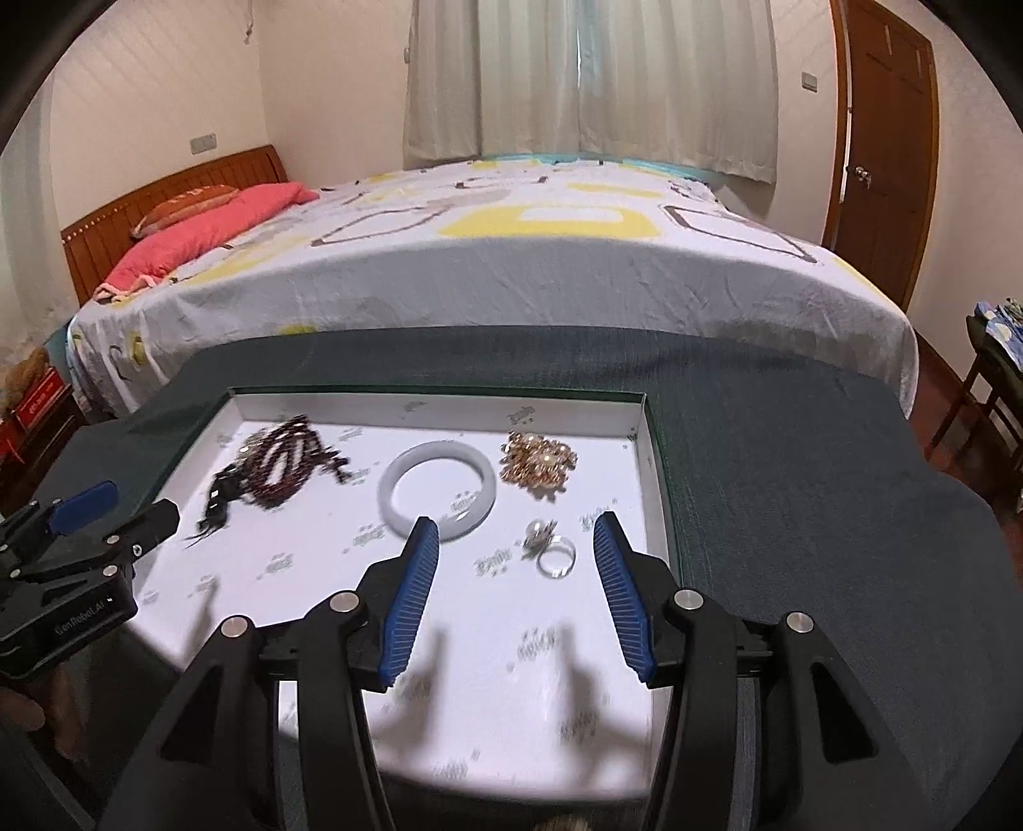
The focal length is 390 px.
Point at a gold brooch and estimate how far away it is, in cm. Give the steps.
Pixel: (538, 463)
Endpoints: (505, 453), (567, 471)
Size in the image = √((567 − 505)² + (471 − 453)²) = 65 px
Actual size ≈ 3.9 cm
Depth = focal length × actual size / size in the image = 390 × 3.9 / 65 = 23.4 cm
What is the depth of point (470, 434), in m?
0.25
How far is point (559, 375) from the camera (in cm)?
32.3
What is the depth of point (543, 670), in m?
0.14
